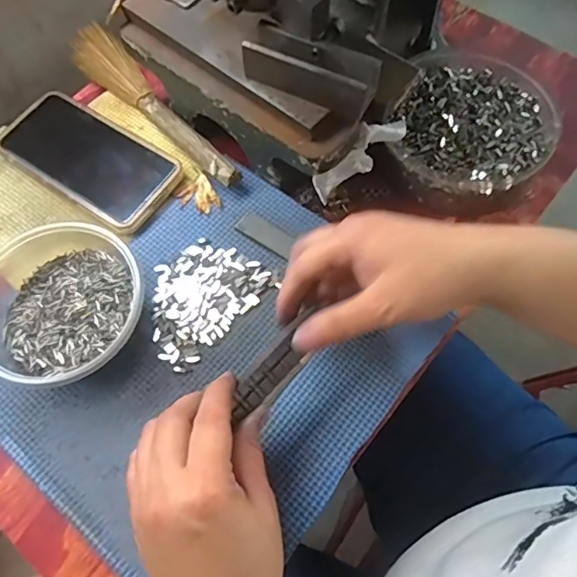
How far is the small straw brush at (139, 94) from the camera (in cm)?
44.6
